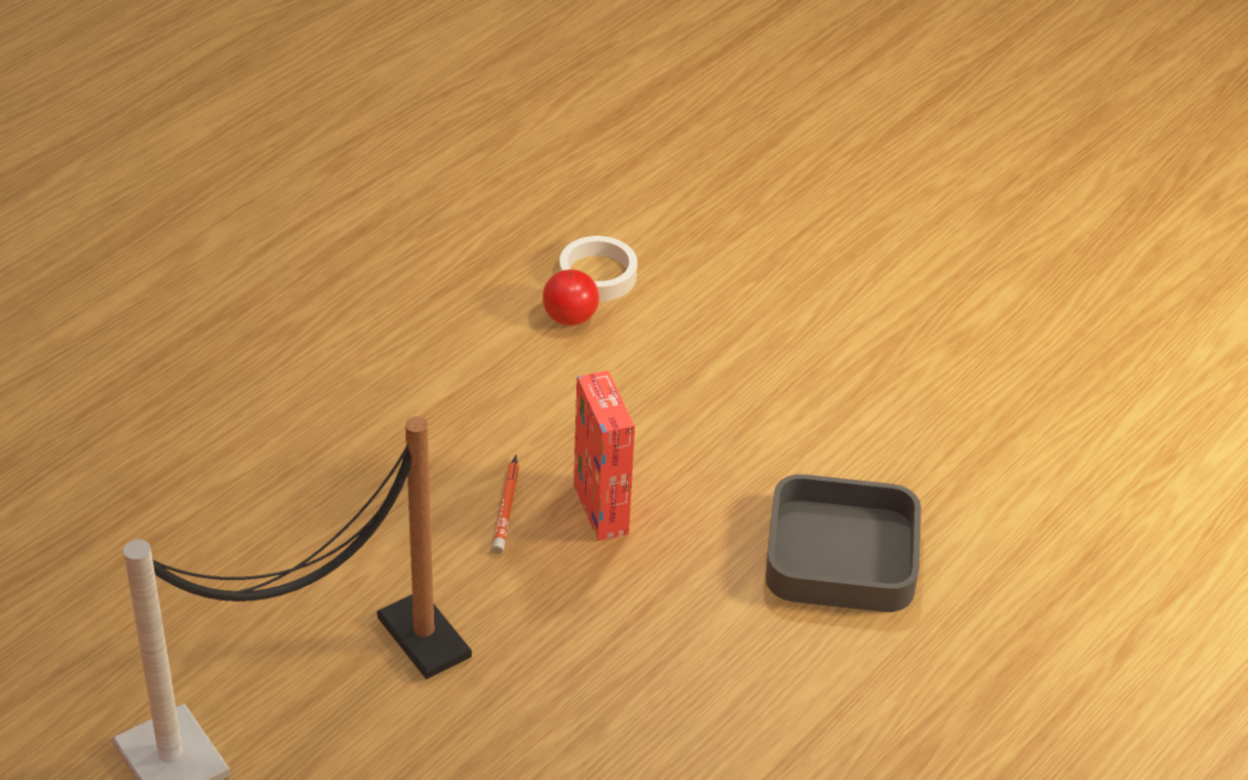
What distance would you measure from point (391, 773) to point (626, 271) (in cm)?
78.0

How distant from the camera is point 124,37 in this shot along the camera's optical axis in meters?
3.170

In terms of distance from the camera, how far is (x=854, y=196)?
9.766ft

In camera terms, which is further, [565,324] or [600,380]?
[565,324]

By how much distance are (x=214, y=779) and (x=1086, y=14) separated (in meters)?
1.744

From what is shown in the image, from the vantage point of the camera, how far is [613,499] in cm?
248.7

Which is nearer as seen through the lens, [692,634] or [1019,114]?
[692,634]

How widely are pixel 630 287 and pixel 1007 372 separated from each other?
1.538 feet

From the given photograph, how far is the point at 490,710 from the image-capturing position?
92.61 inches

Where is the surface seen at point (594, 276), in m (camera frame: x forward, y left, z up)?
(2.845, 0.037, 0.140)

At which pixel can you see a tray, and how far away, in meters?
(843, 543), 2.533 meters

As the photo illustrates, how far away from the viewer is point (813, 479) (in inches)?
100.50

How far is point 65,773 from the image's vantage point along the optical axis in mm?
2276

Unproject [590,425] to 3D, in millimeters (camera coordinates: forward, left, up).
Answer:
(2454, 36, -38)

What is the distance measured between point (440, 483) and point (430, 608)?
0.240 m

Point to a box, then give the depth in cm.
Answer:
(604, 454), 243.3 cm

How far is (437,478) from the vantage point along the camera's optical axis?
2.586 meters

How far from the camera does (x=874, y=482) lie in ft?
8.375

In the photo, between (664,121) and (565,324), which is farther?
(664,121)
